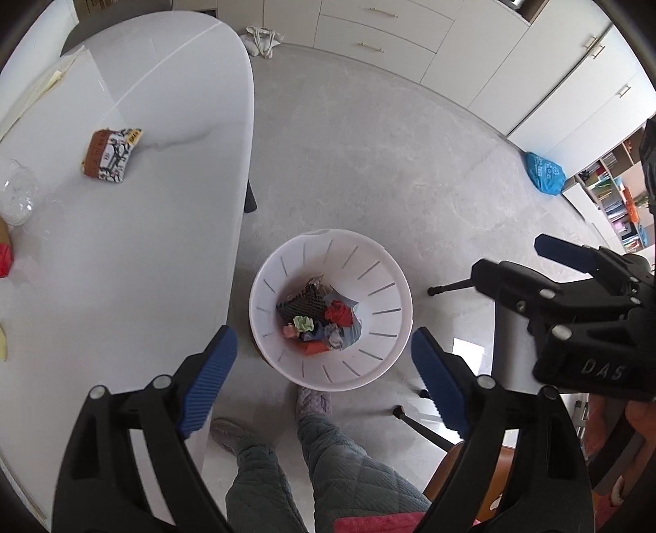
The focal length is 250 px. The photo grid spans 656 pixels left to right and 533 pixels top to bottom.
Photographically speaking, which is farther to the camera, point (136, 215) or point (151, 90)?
point (151, 90)

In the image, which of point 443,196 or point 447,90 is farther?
point 447,90

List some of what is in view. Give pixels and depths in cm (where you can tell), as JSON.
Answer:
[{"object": "patterned wrapper", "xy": [110, 155]}, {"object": "white bin", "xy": [330, 310], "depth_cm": 56.0}]

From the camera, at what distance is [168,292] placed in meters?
0.137

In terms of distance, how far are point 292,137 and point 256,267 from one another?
0.648 m

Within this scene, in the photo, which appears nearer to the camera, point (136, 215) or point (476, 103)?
point (136, 215)

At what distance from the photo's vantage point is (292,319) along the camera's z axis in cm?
54.1

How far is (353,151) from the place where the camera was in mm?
1116

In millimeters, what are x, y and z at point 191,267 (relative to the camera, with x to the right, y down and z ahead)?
(-83, 0, 144)

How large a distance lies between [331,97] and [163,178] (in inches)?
54.85

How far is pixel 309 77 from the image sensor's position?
1230 mm

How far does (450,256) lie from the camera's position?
3.485 ft

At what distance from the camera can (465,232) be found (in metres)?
1.117

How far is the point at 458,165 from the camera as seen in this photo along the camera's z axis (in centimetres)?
123.4

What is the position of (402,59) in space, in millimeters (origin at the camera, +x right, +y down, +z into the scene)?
(528, -1396, 1207)

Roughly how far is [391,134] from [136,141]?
51.92 inches

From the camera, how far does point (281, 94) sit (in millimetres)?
1156

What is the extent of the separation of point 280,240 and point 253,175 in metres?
0.323
